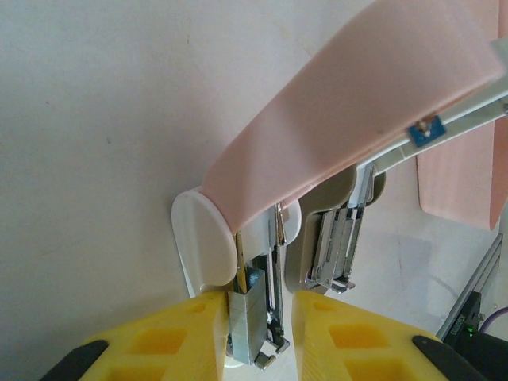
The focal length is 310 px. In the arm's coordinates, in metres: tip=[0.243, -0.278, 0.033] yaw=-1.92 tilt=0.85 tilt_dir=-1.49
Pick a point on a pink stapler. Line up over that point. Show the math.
Pink stapler: pixel (357, 119)
Going straight down, the gripper lands at: (259, 306)
Error right in the picture ≈ -0.023 m, ignoring height (the point only appears right of the landing spot because of the viewpoint)
Error up in the picture ≈ 0.050 m
Picture right, in the arm's axes = (cos(yaw), sin(yaw)) = (cos(-1.92), sin(-1.92)) = (-0.342, -0.940)
Picture up, in the arm's axes = (-sin(yaw), cos(yaw)) = (0.940, -0.342)
Move = error right × picture right + error up × picture up = -0.023 × (-0.342, -0.940) + 0.050 × (0.940, -0.342) = (0.055, 0.005) m
Target = tip + move = (0.243, -0.278) + (0.055, 0.005) = (0.298, -0.273) m
Distance to move = √(0.055² + 0.005²) = 0.055 m
Lined up before moving (within 0.02 m)? 0.055 ≥ 0.02, so no
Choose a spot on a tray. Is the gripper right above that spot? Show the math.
Tray: pixel (460, 167)
Going straight down, the gripper lands at: (259, 306)
Error right in the picture ≈ 0.165 m
Error up in the picture ≈ 0.034 m
Picture right, in the arm's axes = (cos(yaw), sin(yaw)) = (cos(-1.92), sin(-1.92)) = (-0.342, -0.940)
Picture up, in the arm's axes = (-sin(yaw), cos(yaw)) = (0.940, -0.342)
Move = error right × picture right + error up × picture up = 0.165 × (-0.342, -0.940) + 0.034 × (0.940, -0.342) = (-0.024, -0.167) m
Target = tip + move = (0.243, -0.278) + (-0.024, -0.167) = (0.219, -0.445) m
Distance to move = √((-0.024)² + (-0.167)²) = 0.169 m
Lined up (within 0.02 m)? 0.169 ≥ 0.02, so no
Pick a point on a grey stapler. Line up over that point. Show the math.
Grey stapler: pixel (333, 239)
Going straight down, the gripper lands at: (259, 306)
Error right in the picture ≈ 0.040 m
Error up in the picture ≈ 0.012 m
Picture right, in the arm's axes = (cos(yaw), sin(yaw)) = (cos(-1.92), sin(-1.92)) = (-0.342, -0.940)
Picture up, in the arm's axes = (-sin(yaw), cos(yaw)) = (0.940, -0.342)
Move = error right × picture right + error up × picture up = 0.040 × (-0.342, -0.940) + 0.012 × (0.940, -0.342) = (-0.002, -0.042) m
Target = tip + move = (0.243, -0.278) + (-0.002, -0.042) = (0.241, -0.320) m
Distance to move = √((-0.002)² + (-0.042)²) = 0.042 m
Lined up before moving (within 0.02 m)? 0.042 ≥ 0.02, so no
